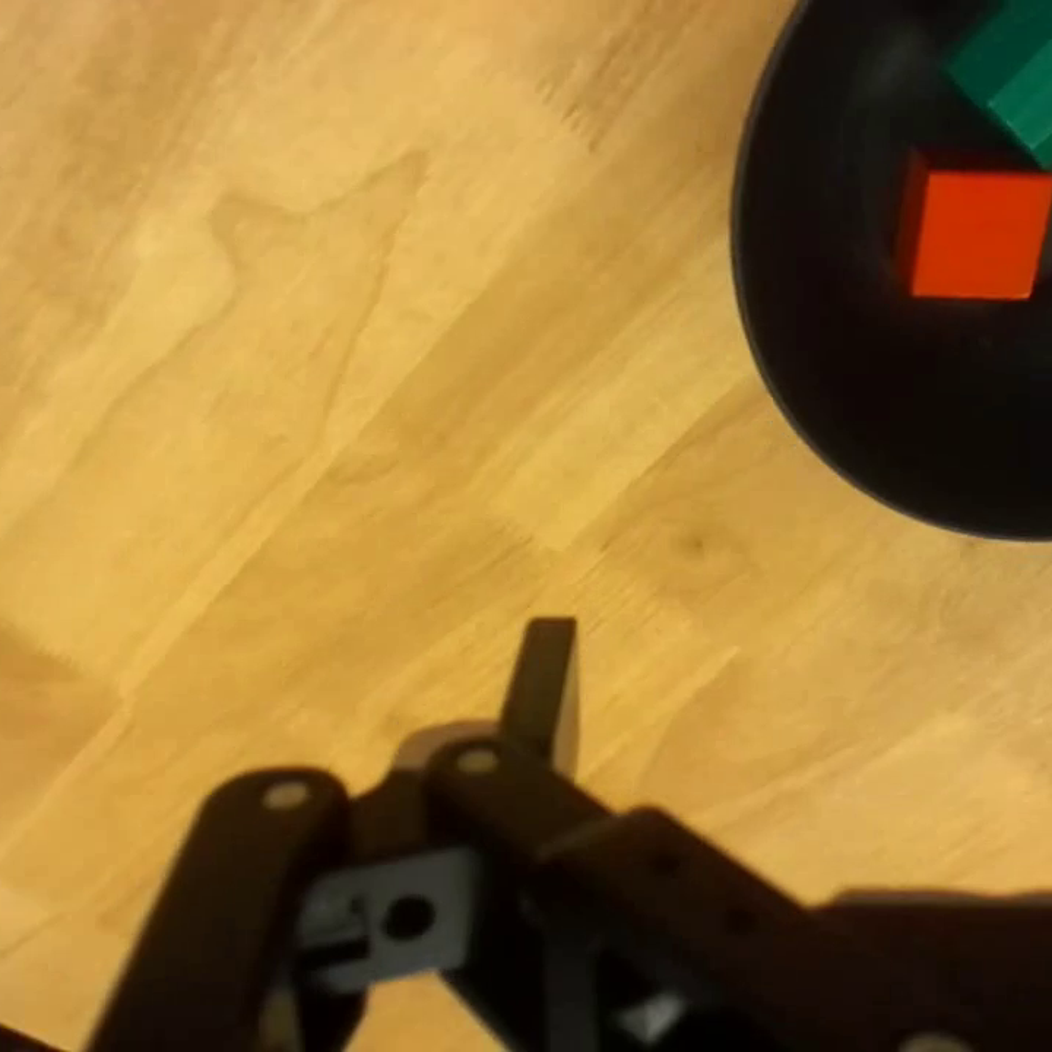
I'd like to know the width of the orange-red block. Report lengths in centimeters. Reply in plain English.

3.5 cm or so.

